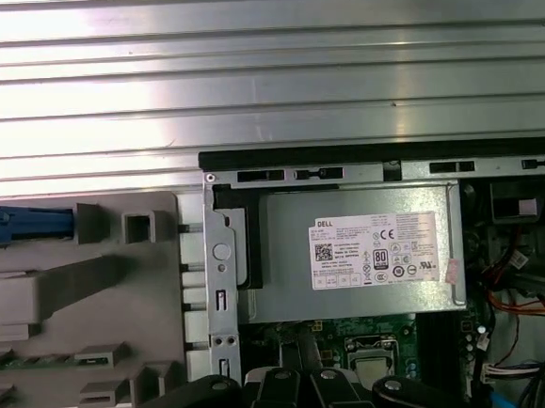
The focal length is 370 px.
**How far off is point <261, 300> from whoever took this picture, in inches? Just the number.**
8.7

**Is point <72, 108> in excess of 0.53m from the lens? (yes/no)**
No

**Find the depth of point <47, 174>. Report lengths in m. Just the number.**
0.378

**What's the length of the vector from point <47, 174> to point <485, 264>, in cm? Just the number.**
44.4

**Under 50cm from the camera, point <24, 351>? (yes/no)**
Yes

